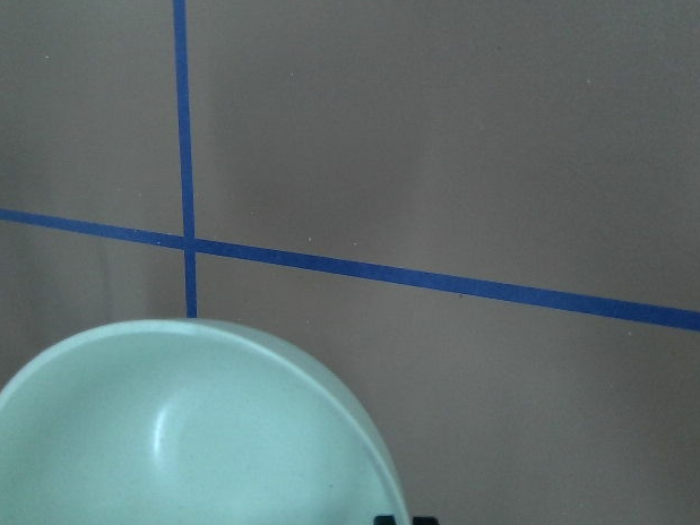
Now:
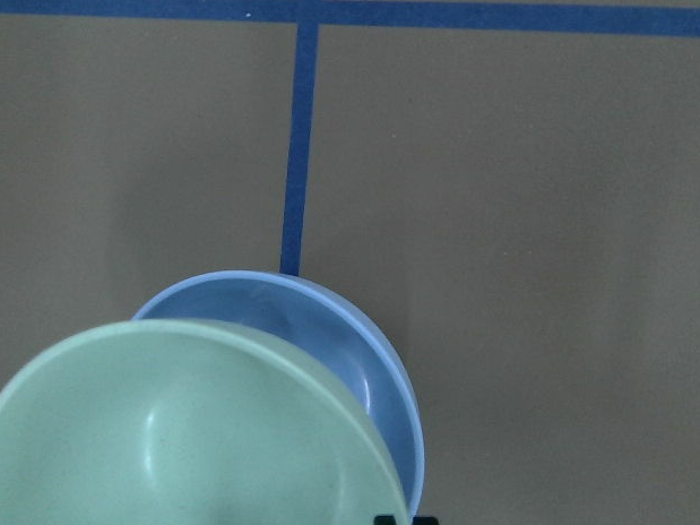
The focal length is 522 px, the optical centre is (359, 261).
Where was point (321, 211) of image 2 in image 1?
hidden
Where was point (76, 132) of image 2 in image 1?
[76, 298]
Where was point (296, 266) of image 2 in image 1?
hidden
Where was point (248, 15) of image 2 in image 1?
[158, 242]
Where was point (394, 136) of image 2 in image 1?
[239, 319]
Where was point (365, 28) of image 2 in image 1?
[218, 257]
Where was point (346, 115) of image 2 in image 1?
[213, 305]
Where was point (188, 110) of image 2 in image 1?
[132, 292]
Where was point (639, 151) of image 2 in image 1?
[363, 342]
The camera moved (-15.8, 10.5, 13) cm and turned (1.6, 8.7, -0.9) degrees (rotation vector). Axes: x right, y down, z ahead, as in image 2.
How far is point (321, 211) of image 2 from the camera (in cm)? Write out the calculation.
In image 1: hidden, so can't triangulate
Depth by eye: about 24.0 cm
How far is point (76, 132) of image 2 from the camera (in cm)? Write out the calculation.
In image 1: (76, 298)
Lens distortion: small
Without the rotation = (76, 298) rotated by (-1.6, -8.7, 0.9) degrees = (-38, 312)
Disparity in y = 312 - 132 = 180 px
Pixels from centre = 312 - 261 = 51 px
Depth = (focal length * move down - pixels from centre * move ahead) / disparity = (522 * 10.5 - 51 * 13) / 180 = (5481 - 663) / 180 = 4818 / 180 = 26.8 cm
